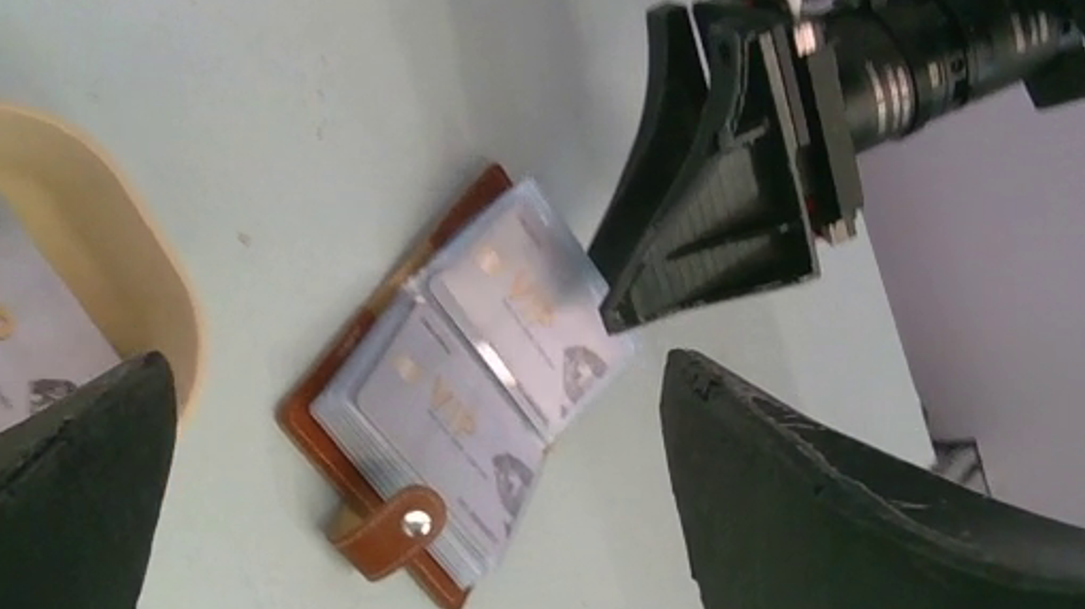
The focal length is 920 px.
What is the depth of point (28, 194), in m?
0.257
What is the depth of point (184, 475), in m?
0.284
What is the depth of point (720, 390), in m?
0.122
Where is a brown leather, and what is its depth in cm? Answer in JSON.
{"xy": [379, 541], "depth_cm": 30.4}
